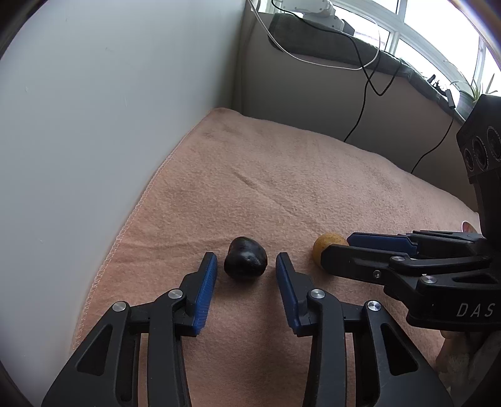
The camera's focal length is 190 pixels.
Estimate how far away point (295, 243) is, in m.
0.139
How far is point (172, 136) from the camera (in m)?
0.168
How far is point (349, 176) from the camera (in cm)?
20.5
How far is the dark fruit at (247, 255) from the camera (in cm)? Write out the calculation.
True span ≈ 2.5 cm
Endpoints: (240, 279), (253, 240)
Span in the image = √((253 - 240)² + (279 - 240)²) = 41 px
Depth = focal length · true span / span in the image = 190 · 2.5 / 41 = 11.6 cm
